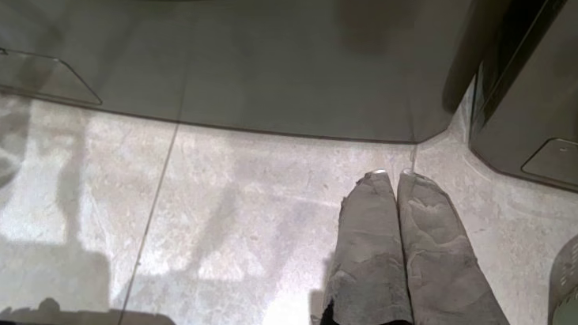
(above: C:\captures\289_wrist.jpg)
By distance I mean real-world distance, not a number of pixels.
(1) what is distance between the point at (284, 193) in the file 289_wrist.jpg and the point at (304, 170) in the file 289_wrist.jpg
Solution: 4.4 centimetres.
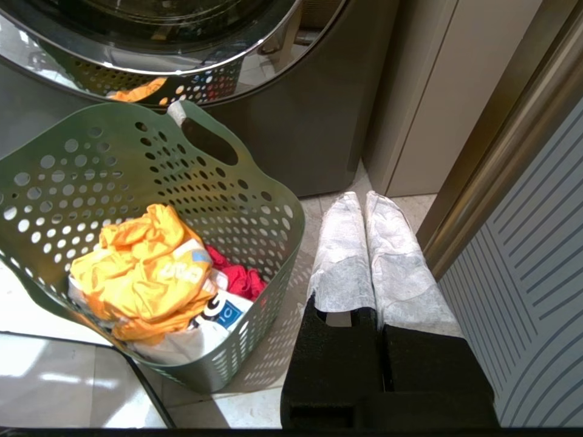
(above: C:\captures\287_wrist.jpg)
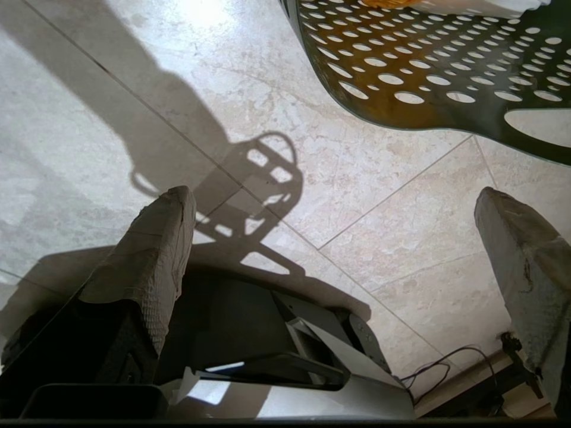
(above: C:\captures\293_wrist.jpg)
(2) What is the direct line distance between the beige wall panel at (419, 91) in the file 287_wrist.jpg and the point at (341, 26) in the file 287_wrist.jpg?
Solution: 18.5 centimetres.
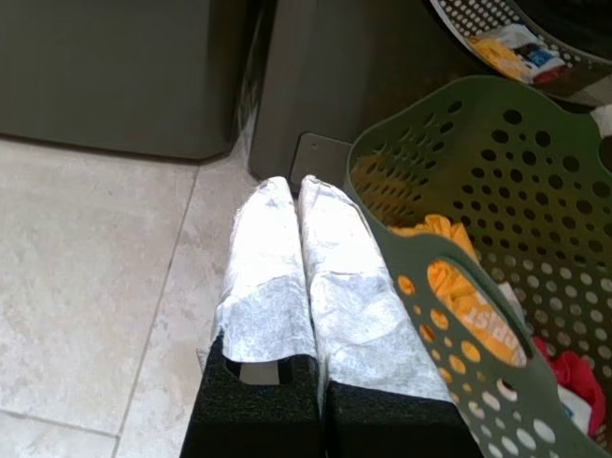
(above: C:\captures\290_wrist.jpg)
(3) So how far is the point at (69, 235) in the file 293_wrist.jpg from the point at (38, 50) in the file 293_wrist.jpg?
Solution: 27.6 centimetres.
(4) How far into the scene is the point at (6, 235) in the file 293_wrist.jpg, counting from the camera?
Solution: 56.6 centimetres.
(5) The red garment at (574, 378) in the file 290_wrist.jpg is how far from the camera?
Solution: 72.7 centimetres.
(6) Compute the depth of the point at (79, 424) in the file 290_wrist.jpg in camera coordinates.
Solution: 67.5 centimetres.
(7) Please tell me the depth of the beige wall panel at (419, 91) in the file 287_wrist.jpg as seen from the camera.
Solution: 65.7 centimetres.
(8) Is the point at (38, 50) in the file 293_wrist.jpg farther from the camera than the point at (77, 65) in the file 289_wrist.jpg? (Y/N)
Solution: N.
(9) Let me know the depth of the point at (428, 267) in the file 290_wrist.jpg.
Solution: 51.1 centimetres.
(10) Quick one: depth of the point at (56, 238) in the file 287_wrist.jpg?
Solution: 65.8 centimetres.
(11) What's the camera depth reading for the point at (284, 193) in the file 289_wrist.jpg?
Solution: 70.7 centimetres.
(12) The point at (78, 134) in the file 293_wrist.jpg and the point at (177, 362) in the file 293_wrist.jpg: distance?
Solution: 32.7 centimetres.
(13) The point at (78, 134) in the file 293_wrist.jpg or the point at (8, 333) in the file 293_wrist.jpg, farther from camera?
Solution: The point at (8, 333) in the file 293_wrist.jpg.
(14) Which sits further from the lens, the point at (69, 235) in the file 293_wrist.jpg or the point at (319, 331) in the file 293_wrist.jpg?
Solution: The point at (319, 331) in the file 293_wrist.jpg.
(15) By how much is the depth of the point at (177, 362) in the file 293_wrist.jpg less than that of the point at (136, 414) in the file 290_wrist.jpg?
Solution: 15.9 centimetres.
